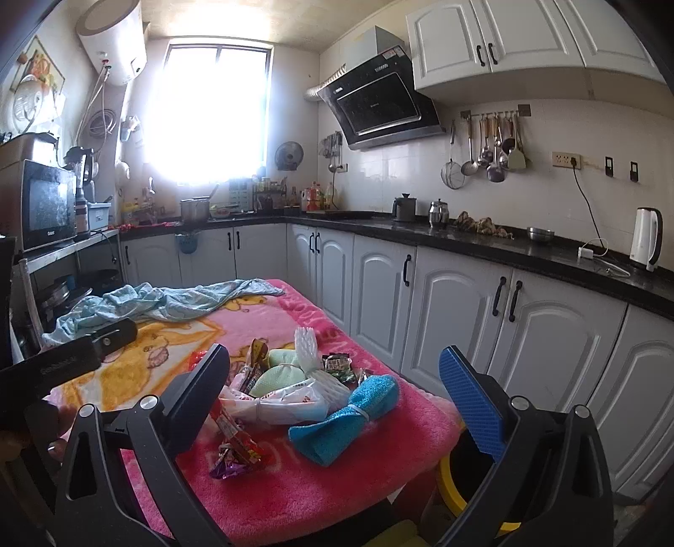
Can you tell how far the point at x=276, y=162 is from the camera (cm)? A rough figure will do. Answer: The camera is 227 cm from the point at x=276, y=162.
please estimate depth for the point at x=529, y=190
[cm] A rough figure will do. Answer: Around 93 cm.
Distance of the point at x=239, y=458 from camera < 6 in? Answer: no
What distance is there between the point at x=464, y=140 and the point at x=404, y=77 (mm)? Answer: approx 496 mm
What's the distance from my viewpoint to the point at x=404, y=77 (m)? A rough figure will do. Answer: 1.09 m or so.
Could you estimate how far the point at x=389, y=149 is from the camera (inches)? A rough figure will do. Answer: 66 in, roughly.
